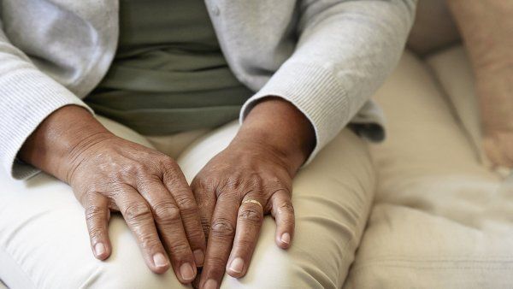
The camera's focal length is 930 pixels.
Tell me if the spot at column 207, row 97 is farther away than the spot at column 5, row 208.
A: No
B: Yes
B: Yes
depth of the ribbed cuff at pixel column 309, row 98
A: 498 mm
B: 250 mm
C: 992 mm
D: 125 mm
C: 992 mm
Quick one: depth of the spot at column 185, row 31?
A: 591 mm
B: 1084 mm
B: 1084 mm
How far is the spot at column 276, row 126 from where the picture was taken?
A: 3912 mm
B: 984 mm
C: 494 mm
D: 1962 mm
B: 984 mm
Q: distance between the ribbed cuff at pixel column 309, row 98 and the spot at column 276, row 126?
A: 13 mm
B: 47 mm
C: 25 mm
D: 7 mm
B: 47 mm
